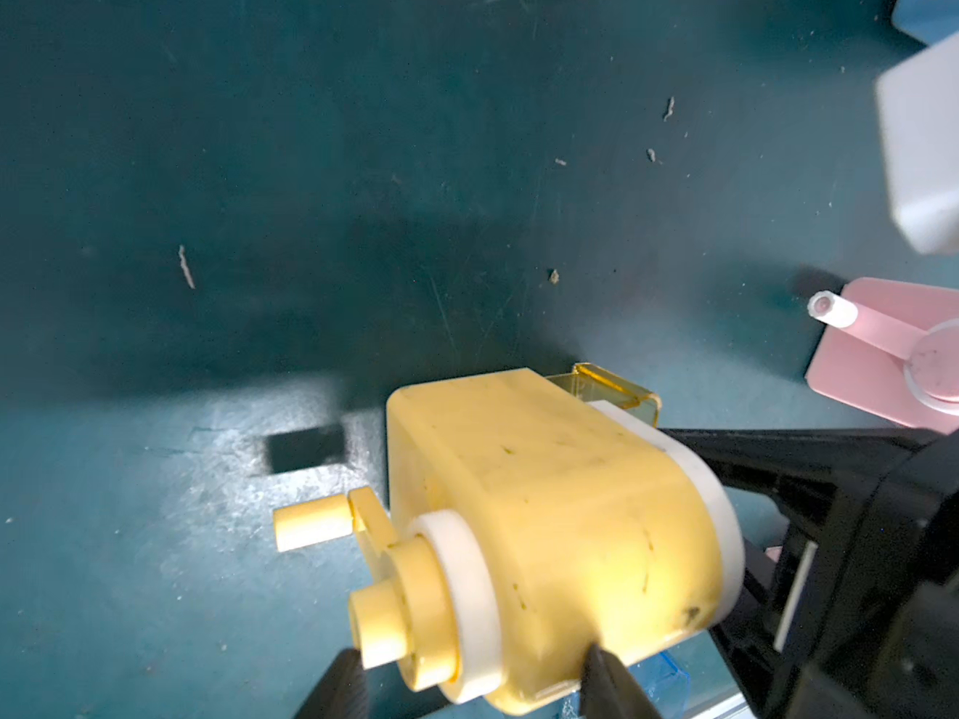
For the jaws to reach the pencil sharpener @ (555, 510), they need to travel 1.5 centimeters to the right, 3.0 centimeters up and 1.2 centimeters forward.
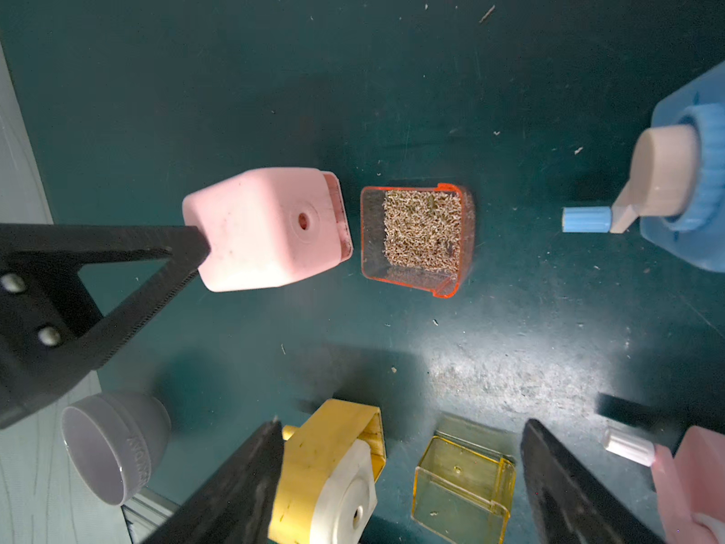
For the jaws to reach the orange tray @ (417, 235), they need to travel 1.6 centimeters to the right, 2.2 centimeters up and 11.3 centimeters forward.
